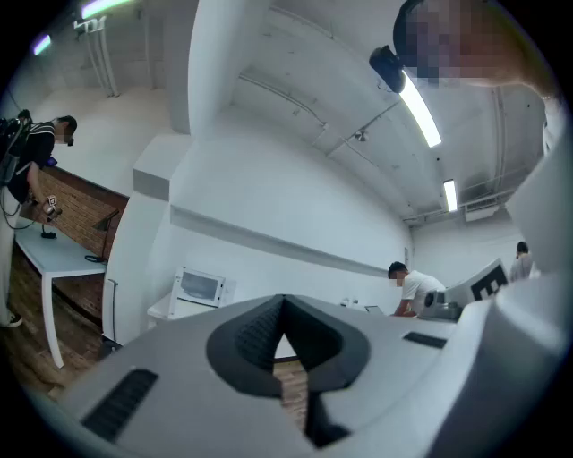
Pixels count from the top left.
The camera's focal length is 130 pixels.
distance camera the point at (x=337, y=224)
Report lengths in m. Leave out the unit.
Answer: 1.80
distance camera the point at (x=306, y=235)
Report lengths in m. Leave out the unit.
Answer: 1.53
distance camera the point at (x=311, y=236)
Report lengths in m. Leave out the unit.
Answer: 1.56
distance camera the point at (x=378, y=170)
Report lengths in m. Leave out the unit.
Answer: 2.02
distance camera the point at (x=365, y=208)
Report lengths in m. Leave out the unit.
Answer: 2.24
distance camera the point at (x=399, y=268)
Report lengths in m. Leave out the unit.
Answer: 1.11
